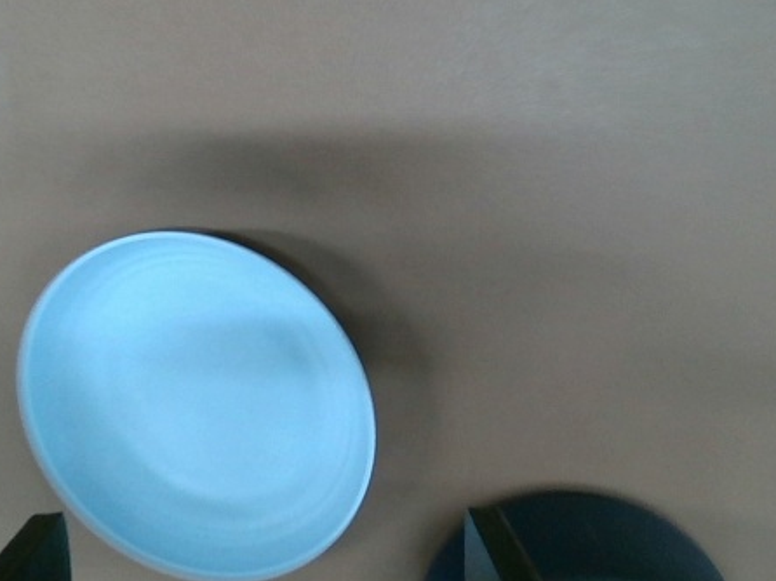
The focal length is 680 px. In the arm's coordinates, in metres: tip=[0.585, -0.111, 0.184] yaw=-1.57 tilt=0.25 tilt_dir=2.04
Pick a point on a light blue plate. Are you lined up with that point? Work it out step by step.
Light blue plate: at (194, 392)
Where the gripper would land: (371, 309)
Error right in the picture ≈ -0.100 m
Error up in the picture ≈ -0.052 m
Picture right, in the arm's axes = (cos(yaw), sin(yaw)) = (cos(-1.57), sin(-1.57)) = (0.001, -1.000)
Picture up, in the arm's axes = (-sin(yaw), cos(yaw)) = (1.000, 0.001)
Move = error right · picture right + error up · picture up = -0.100 · (0.001, -1.000) + (-0.052) · (1.000, 0.001) = (-0.052, 0.100) m
Target = tip + move = (0.585, -0.111) + (-0.052, 0.100) = (0.533, -0.011) m
Length of the move = √((-0.052)² + 0.100²) = 0.113 m
Lined up (within 0.02 m)? 0.113 ≥ 0.02, so no
